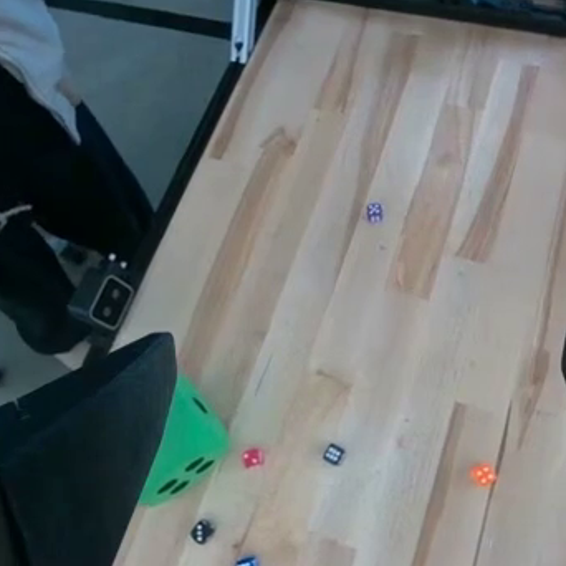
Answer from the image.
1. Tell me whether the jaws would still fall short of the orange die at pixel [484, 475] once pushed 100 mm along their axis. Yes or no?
yes
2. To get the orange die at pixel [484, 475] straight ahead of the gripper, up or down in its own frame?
In the gripper's own frame, pointing straight at the orange die at pixel [484, 475] requires the gripper to move down.
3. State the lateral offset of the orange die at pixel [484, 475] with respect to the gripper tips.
11.2 cm to the right to line up with the orange die at pixel [484, 475].
